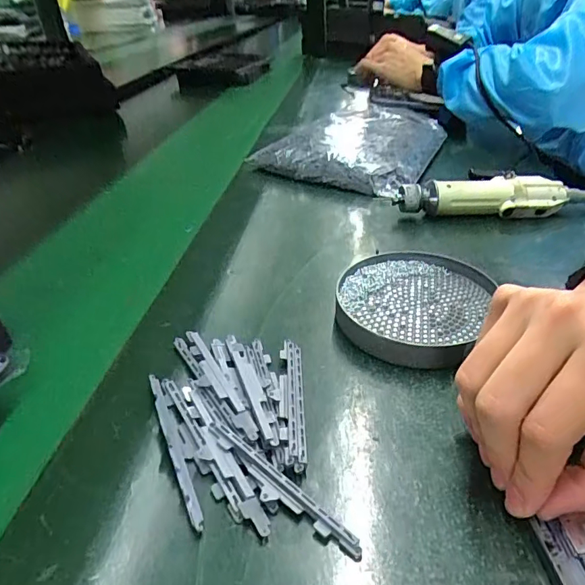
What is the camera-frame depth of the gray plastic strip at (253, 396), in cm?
26.5
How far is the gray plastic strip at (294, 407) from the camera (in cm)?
26.1
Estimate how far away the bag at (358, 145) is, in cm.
59.6
